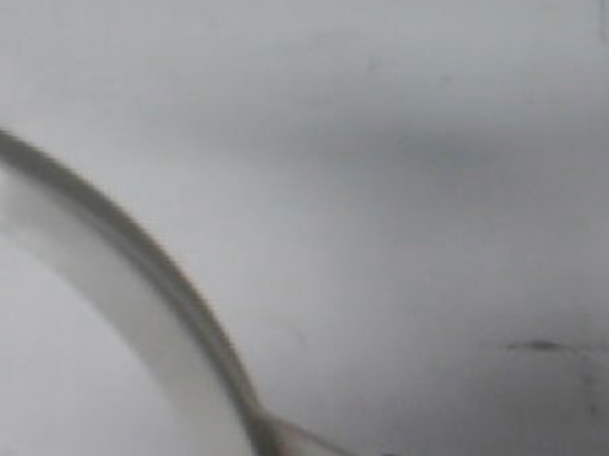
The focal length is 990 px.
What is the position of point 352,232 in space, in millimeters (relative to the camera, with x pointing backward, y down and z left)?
(-263, 1, -13)

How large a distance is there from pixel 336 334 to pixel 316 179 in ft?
0.14

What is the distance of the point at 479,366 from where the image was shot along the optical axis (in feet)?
0.87

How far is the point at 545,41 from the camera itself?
261mm

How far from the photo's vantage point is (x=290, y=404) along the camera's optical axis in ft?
0.87

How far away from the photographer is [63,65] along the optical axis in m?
0.26

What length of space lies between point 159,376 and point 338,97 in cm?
16.9

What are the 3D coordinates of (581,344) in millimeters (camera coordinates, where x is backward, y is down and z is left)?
(-263, 31, -74)

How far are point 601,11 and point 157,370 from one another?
0.644 ft

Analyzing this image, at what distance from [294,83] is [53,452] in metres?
0.12

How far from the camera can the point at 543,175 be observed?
26.2 cm

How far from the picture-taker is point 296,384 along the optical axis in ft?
0.87

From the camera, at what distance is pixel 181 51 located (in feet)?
0.86

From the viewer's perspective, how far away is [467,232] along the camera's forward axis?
0.863ft

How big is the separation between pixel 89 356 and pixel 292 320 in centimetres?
5.6

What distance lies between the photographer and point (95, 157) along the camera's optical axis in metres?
0.26

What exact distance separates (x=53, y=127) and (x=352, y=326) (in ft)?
0.31

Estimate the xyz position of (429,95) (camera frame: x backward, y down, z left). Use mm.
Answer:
(-262, -35, -33)
